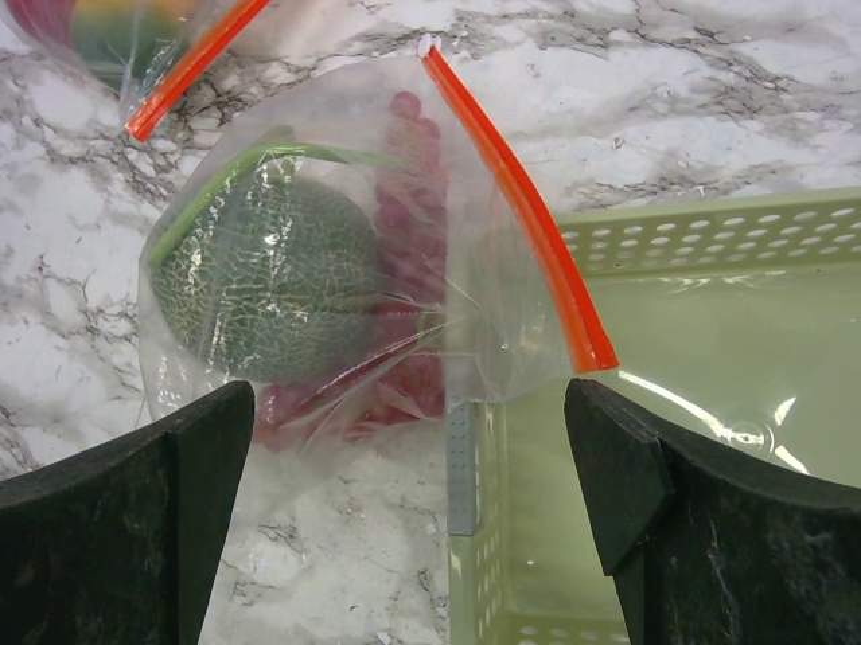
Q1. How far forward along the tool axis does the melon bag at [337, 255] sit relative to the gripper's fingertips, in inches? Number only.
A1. 3.2

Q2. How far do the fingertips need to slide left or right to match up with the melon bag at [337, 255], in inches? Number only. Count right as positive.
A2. -1.3

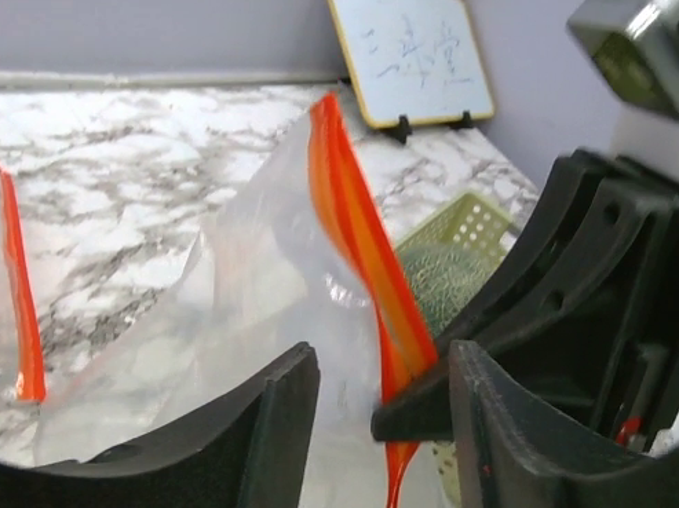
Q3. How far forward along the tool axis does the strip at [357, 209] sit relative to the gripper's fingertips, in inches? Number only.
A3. 2.0

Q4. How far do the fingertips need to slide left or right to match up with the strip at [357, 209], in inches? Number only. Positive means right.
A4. -0.4

